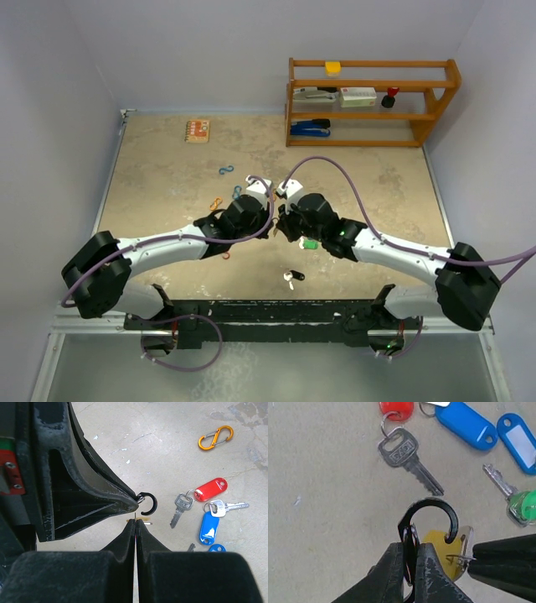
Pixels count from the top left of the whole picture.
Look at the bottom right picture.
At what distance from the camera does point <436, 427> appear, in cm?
It's 24.6 centimeters away.
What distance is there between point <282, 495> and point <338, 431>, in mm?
They're about 51 millimeters apart.
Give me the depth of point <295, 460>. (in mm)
That's 225 millimeters.
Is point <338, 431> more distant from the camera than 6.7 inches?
yep
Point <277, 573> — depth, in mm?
221 millimeters or so.
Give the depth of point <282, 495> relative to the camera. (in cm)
22.3 centimeters from the camera.
